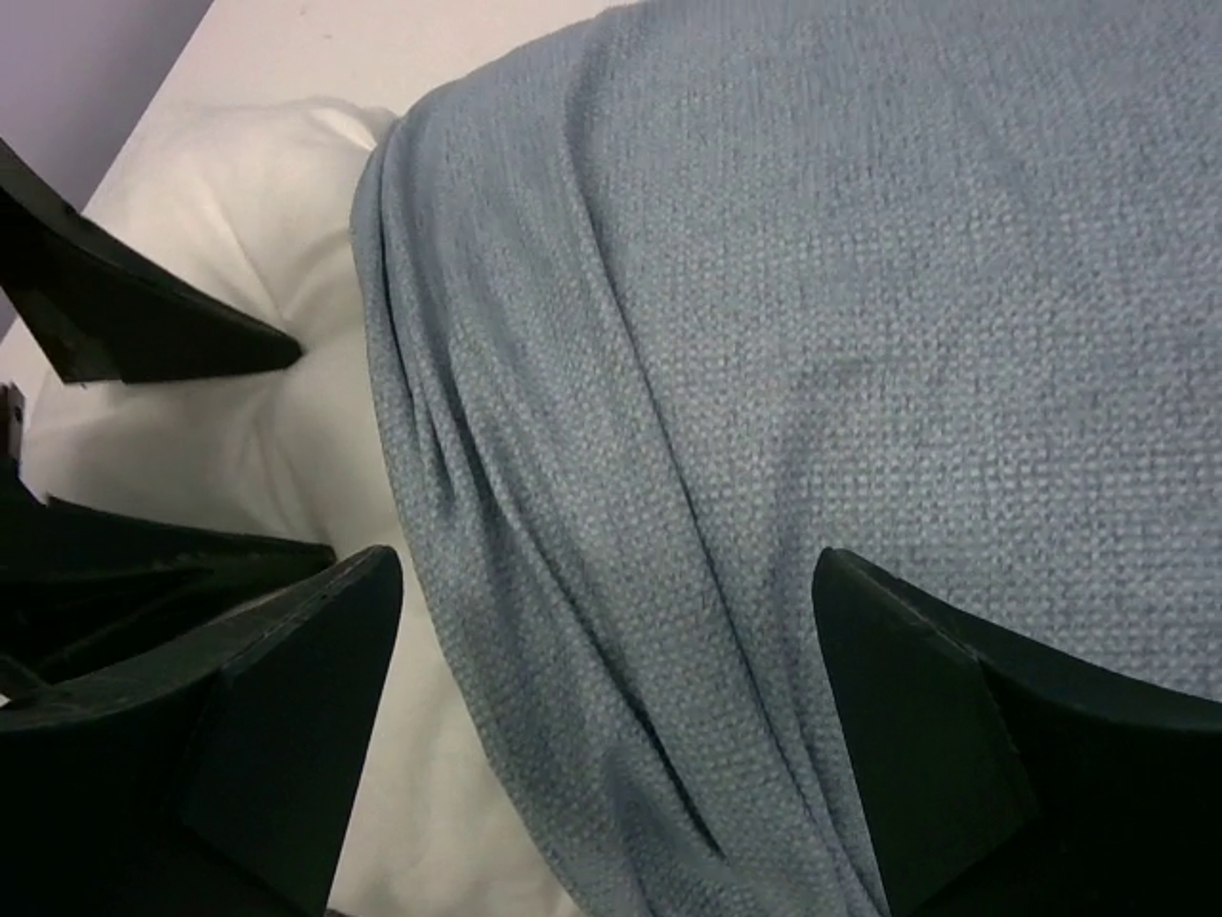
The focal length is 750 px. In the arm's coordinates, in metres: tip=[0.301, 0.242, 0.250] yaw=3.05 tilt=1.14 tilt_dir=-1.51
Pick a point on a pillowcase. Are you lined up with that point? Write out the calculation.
Pillowcase: pixel (860, 287)
Spot straight below the gripper: (627, 563)
Gap right in the image ~ 0.055 m
Gap up in the image ~ 0.062 m
Image right, in the arm's axes = (cos(yaw), sin(yaw)) = (cos(3.05), sin(3.05)) = (-0.996, 0.091)
Image up, in the arm's axes = (-sin(yaw), cos(yaw)) = (-0.091, -0.996)
Move = gap right * image right + gap up * image up = 0.055 * (-0.996, 0.091) + 0.062 * (-0.091, -0.996) = (-0.060, -0.057) m
New position = tip + move = (0.301, 0.242) + (-0.060, -0.057) = (0.241, 0.185) m
Length of the move = sqrt((-0.060)**2 + (-0.057)**2) = 0.083 m
Lined up (within 0.02 m)? 0.083 >= 0.02, so no
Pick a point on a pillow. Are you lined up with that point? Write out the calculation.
Pillow: pixel (239, 211)
Spot straight below the gripper: (627, 563)
Gap right in the image ~ -0.153 m
Gap up in the image ~ 0.133 m
Image right, in the arm's axes = (cos(yaw), sin(yaw)) = (cos(3.05), sin(3.05)) = (-0.996, 0.091)
Image up, in the arm's axes = (-sin(yaw), cos(yaw)) = (-0.091, -0.996)
Move = gap right * image right + gap up * image up = -0.153 * (-0.996, 0.091) + 0.133 * (-0.091, -0.996) = (0.140, -0.146) m
New position = tip + move = (0.301, 0.242) + (0.140, -0.146) = (0.441, 0.096) m
Length of the move = sqrt(0.140**2 + (-0.146)**2) = 0.202 m
Lined up (within 0.02 m)? 0.202 >= 0.02, so no
